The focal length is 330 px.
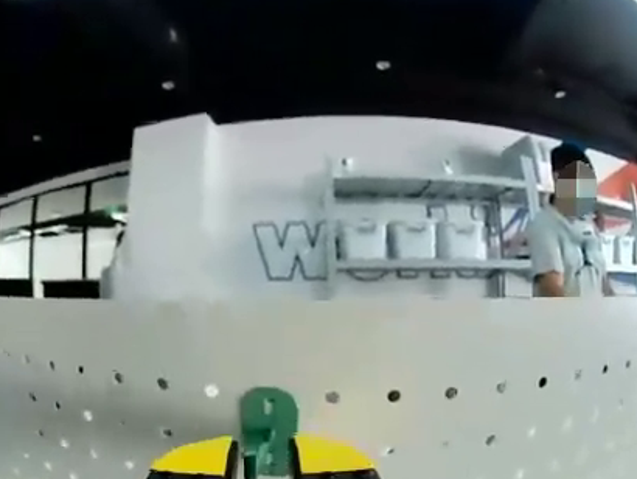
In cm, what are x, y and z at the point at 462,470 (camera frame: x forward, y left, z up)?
(11.6, -7.3, -10.2)

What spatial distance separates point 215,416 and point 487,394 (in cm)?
12.2

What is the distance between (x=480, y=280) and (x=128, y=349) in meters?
2.834

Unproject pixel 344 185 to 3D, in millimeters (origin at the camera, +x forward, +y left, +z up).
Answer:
(2241, -180, 367)

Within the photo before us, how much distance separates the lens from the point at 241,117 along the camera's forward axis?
275.6cm

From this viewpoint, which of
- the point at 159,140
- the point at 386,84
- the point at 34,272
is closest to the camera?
the point at 386,84

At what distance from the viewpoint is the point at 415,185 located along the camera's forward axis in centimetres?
227.9

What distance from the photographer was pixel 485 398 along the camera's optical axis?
0.395ft

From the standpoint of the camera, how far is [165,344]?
128 mm

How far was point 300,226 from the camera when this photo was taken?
8.742 feet

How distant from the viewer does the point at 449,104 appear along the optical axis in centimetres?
255.6

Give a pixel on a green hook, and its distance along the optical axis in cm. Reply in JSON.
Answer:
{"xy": [266, 425], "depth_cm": 12.1}

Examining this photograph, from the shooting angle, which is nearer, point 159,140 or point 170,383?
point 170,383

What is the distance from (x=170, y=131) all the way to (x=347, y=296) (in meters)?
2.045

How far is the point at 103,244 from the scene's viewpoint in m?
3.143

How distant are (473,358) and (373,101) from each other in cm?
277.1

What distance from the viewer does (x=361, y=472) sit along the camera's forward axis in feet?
0.245

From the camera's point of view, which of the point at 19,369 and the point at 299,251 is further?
the point at 299,251
